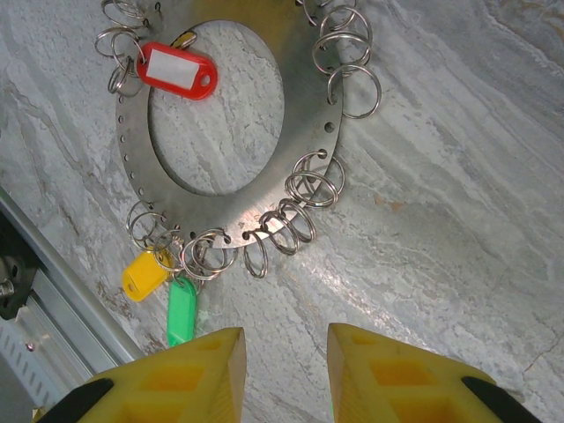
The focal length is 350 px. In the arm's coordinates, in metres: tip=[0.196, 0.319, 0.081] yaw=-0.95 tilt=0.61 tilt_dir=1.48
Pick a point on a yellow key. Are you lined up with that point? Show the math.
Yellow key: pixel (145, 274)
Where the gripper would land, going straight down: (355, 283)
Offset right in the image ≈ -0.126 m
Offset up in the image ≈ -0.007 m (measured parallel to the ground, though from here the point appears above the landing spot)
Image right, in the arm's axes = (cos(yaw), sin(yaw)) = (cos(-0.95), sin(-0.95)) = (0.582, -0.813)
Image up, in the arm's axes = (-sin(yaw), cos(yaw)) = (0.813, 0.582)
Move = offset right * image right + offset up * image up = -0.126 * (0.582, -0.813) + (-0.007) * (0.813, 0.582) = (-0.079, 0.098) m
Goal = tip + move = (0.196, 0.319) + (-0.079, 0.098) = (0.117, 0.417) m
Distance to move = sqrt((-0.079)^2 + 0.098^2) = 0.126 m
Lined up (within 0.02 m)? 0.126 >= 0.02, so no
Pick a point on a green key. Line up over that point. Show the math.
Green key: pixel (181, 310)
Where the gripper would land, going straight down: (355, 283)
Offset right in the image ≈ -0.099 m
Offset up in the image ≈ -0.025 m
Image right, in the arm's axes = (cos(yaw), sin(yaw)) = (cos(-0.95), sin(-0.95)) = (0.582, -0.813)
Image up, in the arm's axes = (-sin(yaw), cos(yaw)) = (0.813, 0.582)
Move = offset right * image right + offset up * image up = -0.099 * (0.582, -0.813) + (-0.025) * (0.813, 0.582) = (-0.078, 0.066) m
Goal = tip + move = (0.196, 0.319) + (-0.078, 0.066) = (0.118, 0.385) m
Distance to move = sqrt((-0.078)^2 + 0.066^2) = 0.102 m
Lined up to begin with (within 0.02 m)? 0.102 >= 0.02, so no
